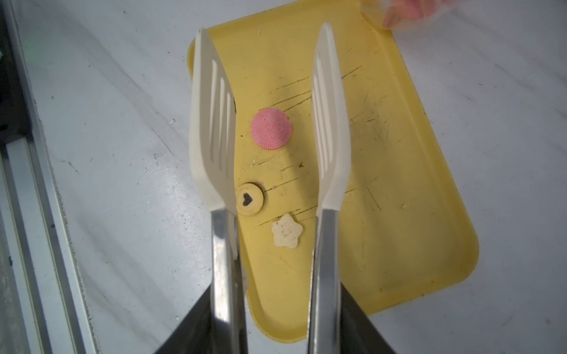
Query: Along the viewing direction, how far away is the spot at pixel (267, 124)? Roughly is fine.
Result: The camera is 21 cm from the spot at pixel (267, 124).
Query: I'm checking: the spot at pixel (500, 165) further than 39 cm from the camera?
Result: no
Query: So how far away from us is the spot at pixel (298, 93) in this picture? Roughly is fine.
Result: Maybe 22 cm.
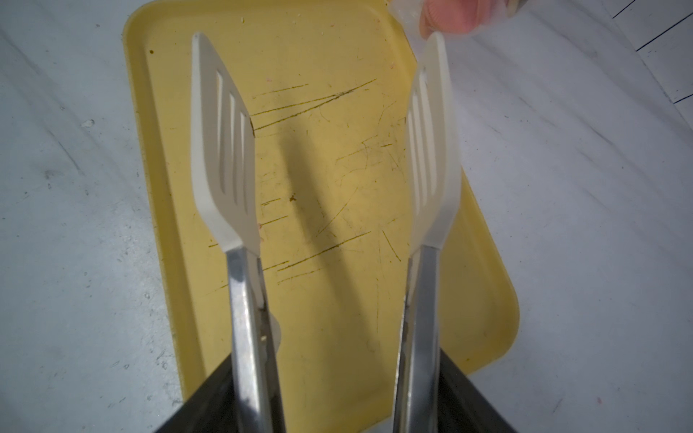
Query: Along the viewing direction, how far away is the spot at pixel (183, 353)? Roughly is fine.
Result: The camera is 14 cm from the spot at pixel (183, 353).
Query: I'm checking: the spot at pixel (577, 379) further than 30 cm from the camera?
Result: no
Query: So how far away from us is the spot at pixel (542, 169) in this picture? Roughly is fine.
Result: Maybe 23 cm.
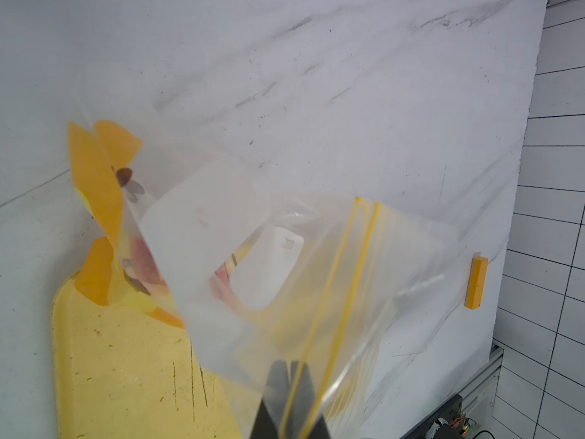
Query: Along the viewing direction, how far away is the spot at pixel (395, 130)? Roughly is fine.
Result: The camera is 35 cm from the spot at pixel (395, 130).
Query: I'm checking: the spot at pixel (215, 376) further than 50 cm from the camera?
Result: no
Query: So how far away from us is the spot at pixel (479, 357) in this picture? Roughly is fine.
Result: Maybe 65 cm.
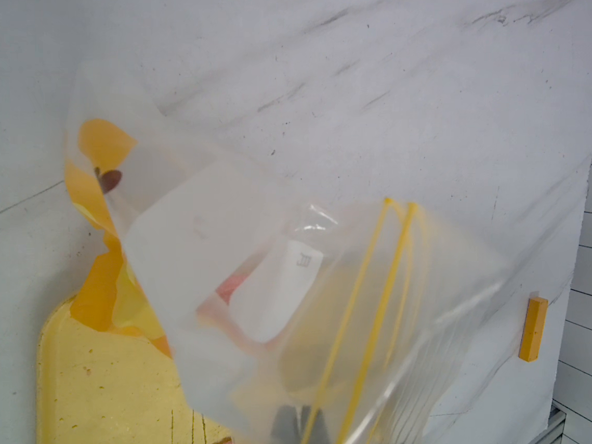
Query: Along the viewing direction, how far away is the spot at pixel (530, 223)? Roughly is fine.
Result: The camera is 50 cm from the spot at pixel (530, 223).
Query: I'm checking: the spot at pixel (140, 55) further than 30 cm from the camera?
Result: no
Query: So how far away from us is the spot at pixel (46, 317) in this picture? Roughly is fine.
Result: Maybe 20 cm.
